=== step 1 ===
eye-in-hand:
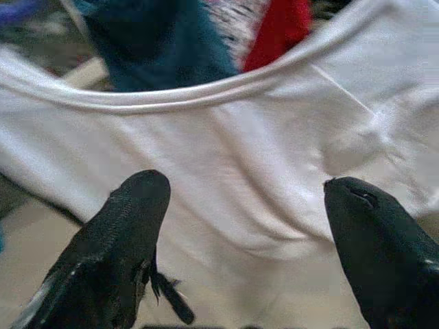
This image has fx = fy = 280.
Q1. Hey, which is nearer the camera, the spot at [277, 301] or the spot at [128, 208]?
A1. the spot at [128, 208]

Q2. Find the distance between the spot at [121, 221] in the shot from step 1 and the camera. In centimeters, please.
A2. 6.8 centimeters

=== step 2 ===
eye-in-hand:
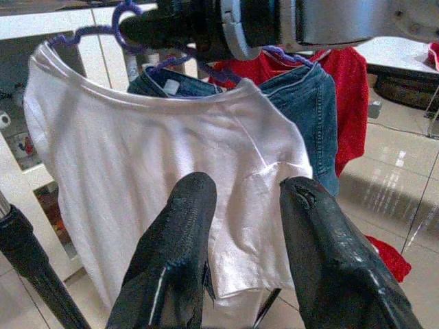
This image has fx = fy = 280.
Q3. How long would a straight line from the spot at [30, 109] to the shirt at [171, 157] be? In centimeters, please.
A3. 20.2 centimeters

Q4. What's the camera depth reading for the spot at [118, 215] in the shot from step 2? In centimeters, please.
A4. 41.4 centimeters

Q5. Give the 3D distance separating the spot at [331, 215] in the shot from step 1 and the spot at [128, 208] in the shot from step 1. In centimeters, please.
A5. 6.7 centimeters

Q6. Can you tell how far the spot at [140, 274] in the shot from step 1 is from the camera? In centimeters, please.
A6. 6.8 centimeters

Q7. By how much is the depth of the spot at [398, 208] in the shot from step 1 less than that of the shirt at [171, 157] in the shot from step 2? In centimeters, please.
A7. 26.2 centimeters

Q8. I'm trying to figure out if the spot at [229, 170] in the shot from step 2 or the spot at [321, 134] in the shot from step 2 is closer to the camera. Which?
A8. the spot at [229, 170] in the shot from step 2

